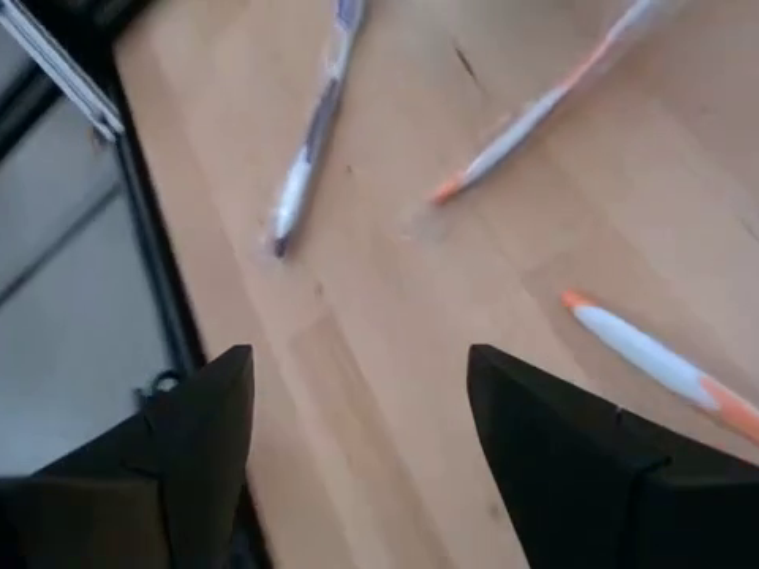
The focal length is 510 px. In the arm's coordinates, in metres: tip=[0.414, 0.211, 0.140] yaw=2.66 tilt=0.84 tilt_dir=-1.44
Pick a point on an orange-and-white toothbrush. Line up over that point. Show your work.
Orange-and-white toothbrush: at (671, 370)
Going straight down, the gripper lands at: (524, 405)
Offset right in the picture ≈ 0.058 m
Offset up in the picture ≈ 0.011 m
Picture right, in the arm's axes = (cos(yaw), sin(yaw)) = (cos(2.66), sin(2.66)) = (-0.886, 0.463)
Picture up, in the arm's axes = (-sin(yaw), cos(yaw)) = (-0.463, -0.886)
Move = offset right × picture right + offset up × picture up = 0.058 × (-0.886, 0.463) + 0.011 × (-0.463, -0.886) = (-0.056, 0.017) m
New position = tip + move = (0.414, 0.211) + (-0.056, 0.017) = (0.358, 0.228) m
Length of the move = √((-0.056)² + 0.017²) = 0.059 m
Lined up already (within 0.02 m)? 0.059 ≥ 0.02, so no
